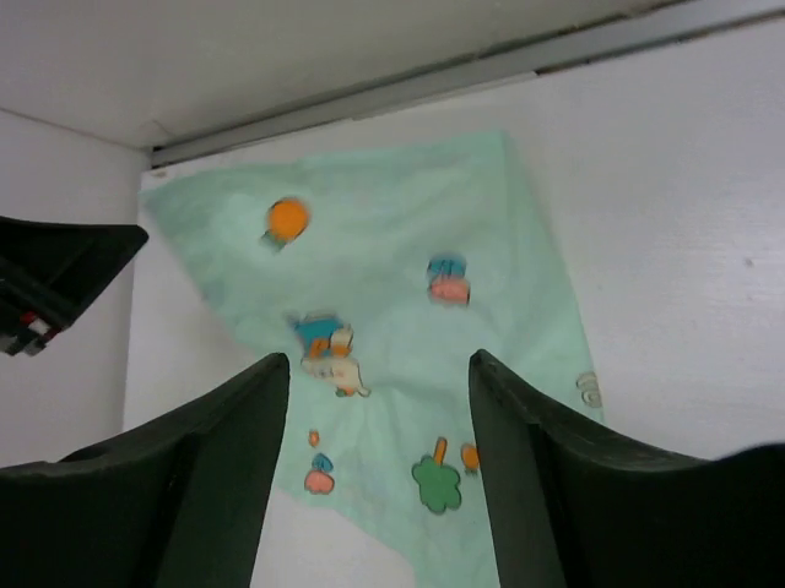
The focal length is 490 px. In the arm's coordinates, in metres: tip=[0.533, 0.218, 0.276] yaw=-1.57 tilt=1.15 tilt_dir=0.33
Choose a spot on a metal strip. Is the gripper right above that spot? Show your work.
Metal strip: pixel (682, 21)
Going straight down, the gripper lands at: (585, 369)
Offset right in the picture ≈ 0.083 m
Offset up in the picture ≈ 0.224 m
Picture right, in the arm's axes = (cos(yaw), sin(yaw)) = (cos(-1.57), sin(-1.57)) = (0.001, -1.000)
Picture up, in the arm's axes = (-sin(yaw), cos(yaw)) = (1.000, 0.001)
Move = offset right × picture right + offset up × picture up = 0.083 × (0.001, -1.000) + 0.224 × (1.000, 0.001) = (0.224, -0.083) m
Target = tip + move = (0.533, 0.218) + (0.224, -0.083) = (0.757, 0.135) m
Length of the move = √(0.224² + (-0.083)²) = 0.239 m
Lined up (within 0.02 m)? 0.239 ≥ 0.02, so no
